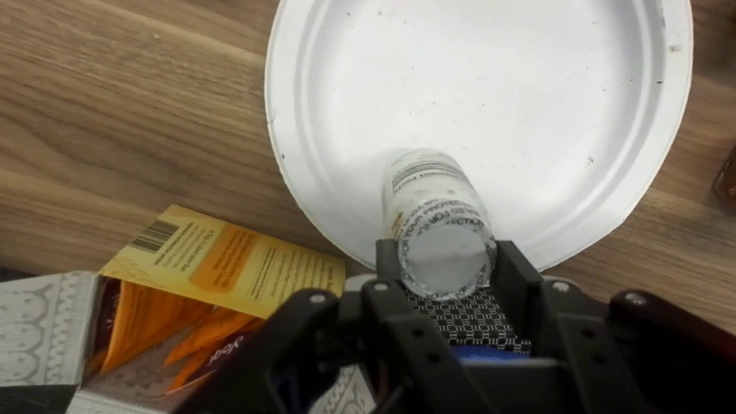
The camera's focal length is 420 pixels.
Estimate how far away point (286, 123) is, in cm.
21.9
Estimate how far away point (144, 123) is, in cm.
23.5
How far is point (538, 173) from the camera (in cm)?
25.1
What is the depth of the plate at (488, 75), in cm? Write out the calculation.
True size ≈ 21.5 cm
Edges: (269, 135), (675, 135)
Apparent size = 675 - 269 = 406 px
Depth = focal length · true size / apparent size = 420 · 21.5 / 406 = 22.2 cm
